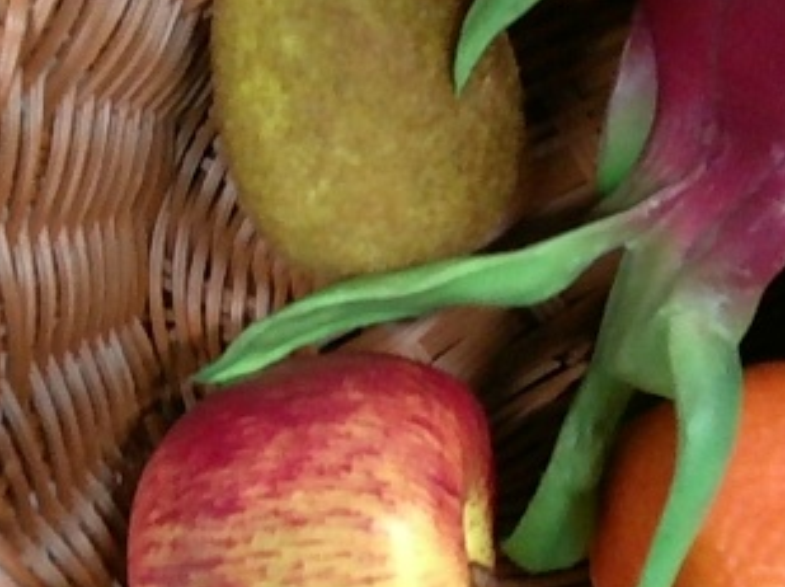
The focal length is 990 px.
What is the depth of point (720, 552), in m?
0.170
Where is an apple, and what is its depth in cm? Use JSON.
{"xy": [311, 542], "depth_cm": 15.3}
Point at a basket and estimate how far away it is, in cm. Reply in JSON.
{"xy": [67, 255], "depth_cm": 18.0}
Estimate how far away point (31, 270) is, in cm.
17.0
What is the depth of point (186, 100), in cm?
19.9
